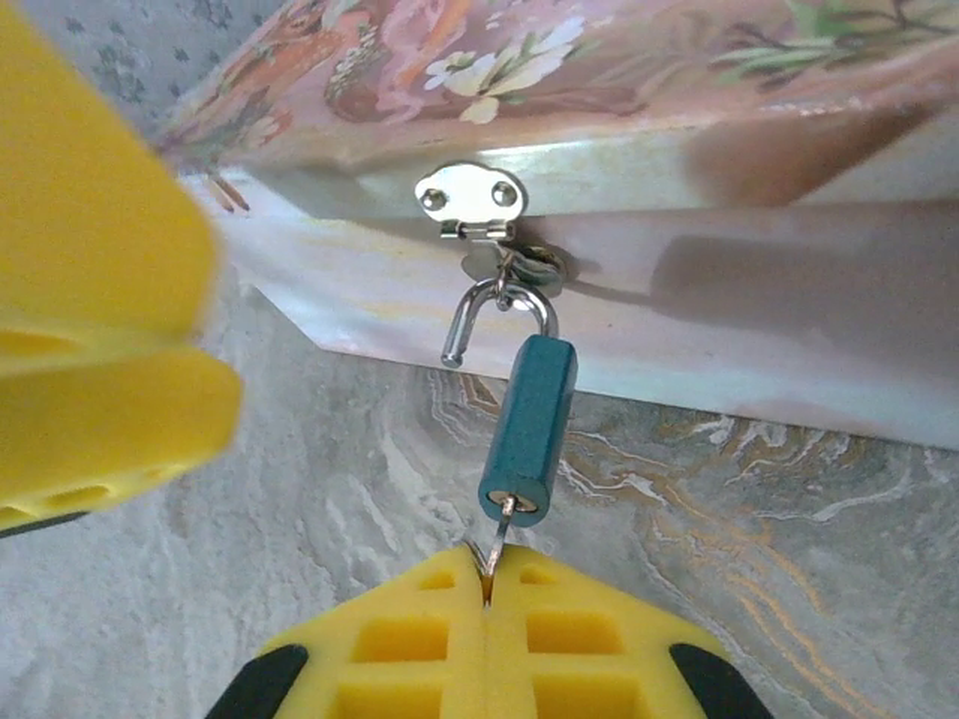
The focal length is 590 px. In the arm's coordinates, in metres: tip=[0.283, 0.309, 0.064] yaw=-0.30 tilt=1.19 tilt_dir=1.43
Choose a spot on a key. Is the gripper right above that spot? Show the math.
Key: at (502, 534)
Where the gripper would land: (572, 655)
Gap right in the image ≈ 0.006 m (as if seen from straight overhead; perspective puts the point's pixel left of the landing spot)
Gap up in the image ≈ 0.003 m
Image right, in the arm's axes = (cos(yaw), sin(yaw)) = (cos(-0.30), sin(-0.30)) = (0.955, -0.296)
Image up, in the arm's axes = (-sin(yaw), cos(yaw)) = (0.296, 0.955)
Move = gap right * image right + gap up * image up = 0.006 * (0.955, -0.296) + 0.003 * (0.296, 0.955) = (0.007, 0.001) m
Goal = tip + move = (0.283, 0.309) + (0.007, 0.001) = (0.290, 0.310) m
Length of the move = sqrt(0.007^2 + 0.001^2) = 0.007 m
Lined up (within 0.02 m)? 0.007 < 0.02, so yes
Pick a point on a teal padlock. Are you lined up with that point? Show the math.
Teal padlock: at (528, 427)
Where the gripper would land: (572, 655)
Gap right in the image ≈ 0.013 m (as if seen from straight overhead; perspective puts the point's pixel left of the landing spot)
Gap up in the image ≈ 0.015 m
Image right, in the arm's axes = (cos(yaw), sin(yaw)) = (cos(-0.30), sin(-0.30)) = (0.955, -0.296)
Image up, in the arm's axes = (-sin(yaw), cos(yaw)) = (0.296, 0.955)
Move = gap right * image right + gap up * image up = 0.013 * (0.955, -0.296) + 0.015 * (0.296, 0.955) = (0.017, 0.010) m
Goal = tip + move = (0.283, 0.309) + (0.017, 0.010) = (0.300, 0.319) m
Length of the move = sqrt(0.017^2 + 0.010^2) = 0.01972 m
Lined up (within 0.02 m)? 0.01972 < 0.02, so yes
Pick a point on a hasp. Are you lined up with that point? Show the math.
Hasp: at (469, 199)
Where the gripper would land: (572, 655)
Gap right in the image ≈ 0.012 m (as if seen from straight overhead; perspective puts the point's pixel left of the landing spot)
Gap up in the image ≈ 0.050 m
Image right, in the arm's axes = (cos(yaw), sin(yaw)) = (cos(-0.30), sin(-0.30)) = (0.955, -0.296)
Image up, in the arm's axes = (-sin(yaw), cos(yaw)) = (0.296, 0.955)
Move = gap right * image right + gap up * image up = 0.012 * (0.955, -0.296) + 0.050 * (0.296, 0.955) = (0.026, 0.044) m
Goal = tip + move = (0.283, 0.309) + (0.026, 0.044) = (0.309, 0.353) m
Length of the move = sqrt(0.026^2 + 0.044^2) = 0.051 m
Lined up (within 0.02 m)? 0.051 >= 0.02, so no
